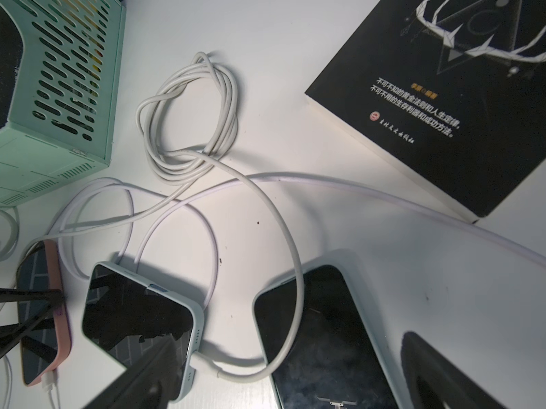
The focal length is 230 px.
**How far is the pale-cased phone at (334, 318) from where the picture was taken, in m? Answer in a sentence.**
The depth of the pale-cased phone at (334, 318) is 0.143 meters.

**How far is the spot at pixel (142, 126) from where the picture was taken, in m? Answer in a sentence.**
The depth of the spot at pixel (142, 126) is 0.293 meters.

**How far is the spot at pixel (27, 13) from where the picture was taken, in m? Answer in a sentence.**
The depth of the spot at pixel (27, 13) is 0.262 meters.

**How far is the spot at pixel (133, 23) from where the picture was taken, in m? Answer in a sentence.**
The depth of the spot at pixel (133, 23) is 0.371 meters.

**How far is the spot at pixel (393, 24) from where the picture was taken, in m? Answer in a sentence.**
The depth of the spot at pixel (393, 24) is 0.172 meters.

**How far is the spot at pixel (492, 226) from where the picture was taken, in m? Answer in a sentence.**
The depth of the spot at pixel (492, 226) is 0.126 meters.

